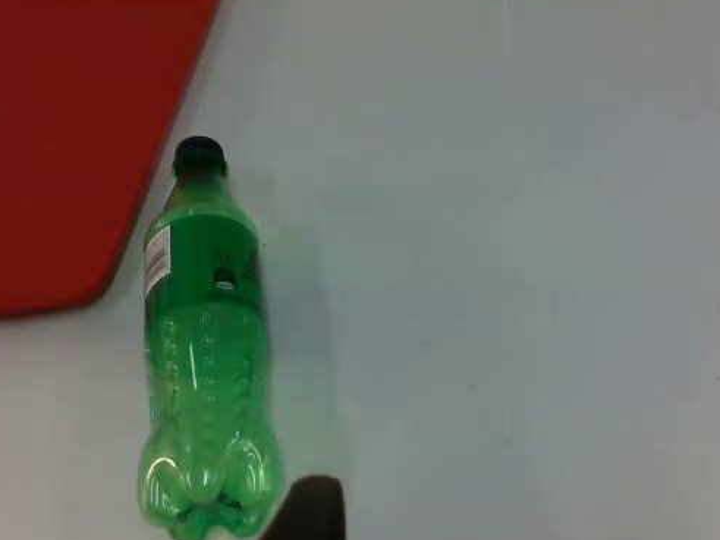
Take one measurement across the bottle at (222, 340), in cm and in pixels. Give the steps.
Physical size: about 5.6 cm
Endpoints: (145, 340), (266, 340)
Size in the image = 266 - 145 = 121 px
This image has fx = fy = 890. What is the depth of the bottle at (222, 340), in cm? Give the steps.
Depth = focal length * physical size / size in the image = 890 * 5.6 / 121 = 41.2 cm
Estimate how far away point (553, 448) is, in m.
0.431
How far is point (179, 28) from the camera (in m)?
0.658
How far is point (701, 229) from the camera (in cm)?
52.1
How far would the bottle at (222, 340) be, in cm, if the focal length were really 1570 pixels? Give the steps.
Depth = focal length * physical size / size in the image = 1570 * 5.6 / 121 = 72.7 cm
